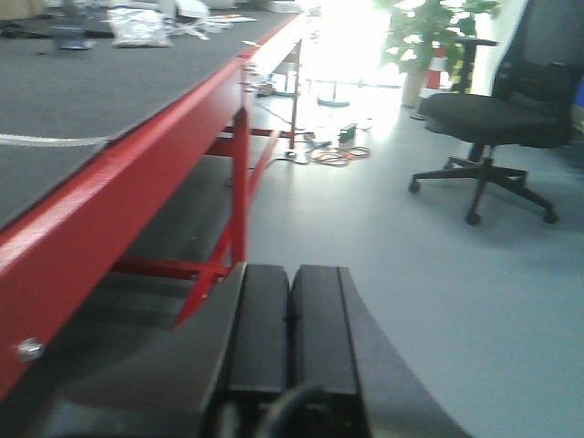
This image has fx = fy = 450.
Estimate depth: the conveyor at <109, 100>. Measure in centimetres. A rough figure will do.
66 centimetres
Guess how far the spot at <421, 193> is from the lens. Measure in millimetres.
2221 millimetres
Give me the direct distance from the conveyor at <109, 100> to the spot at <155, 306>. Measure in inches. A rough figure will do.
35 inches
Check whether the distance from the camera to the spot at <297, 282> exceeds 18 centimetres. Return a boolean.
false
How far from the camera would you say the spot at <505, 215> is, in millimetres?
2056 millimetres
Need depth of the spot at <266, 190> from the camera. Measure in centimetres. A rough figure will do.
219 centimetres
